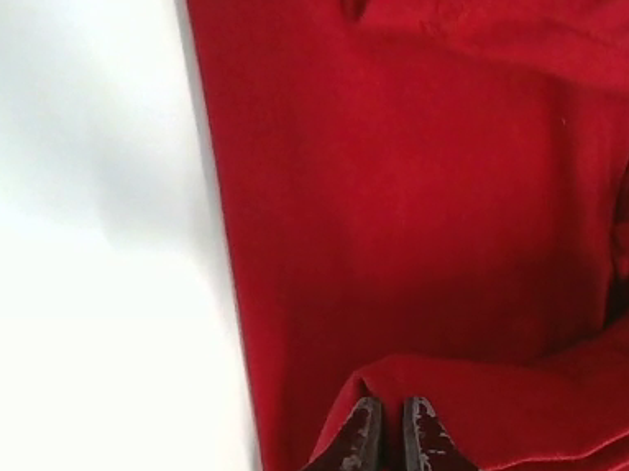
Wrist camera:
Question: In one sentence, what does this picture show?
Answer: It shows a close view of partly folded red fabric on a white surface, with the tips of a gripper at the bottom edge.

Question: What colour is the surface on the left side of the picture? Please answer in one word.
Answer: White

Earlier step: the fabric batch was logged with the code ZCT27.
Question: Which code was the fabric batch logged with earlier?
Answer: The fabric batch was logged with the code ZCT27.

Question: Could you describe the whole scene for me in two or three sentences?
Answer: A piece of red fabric lies on a bright white surface, with folds along its top, right and bottom. The dark tips of a gripper are visible at the bottom edge, close to a raised fold of the fabric.

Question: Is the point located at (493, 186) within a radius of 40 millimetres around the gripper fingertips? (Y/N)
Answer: N.

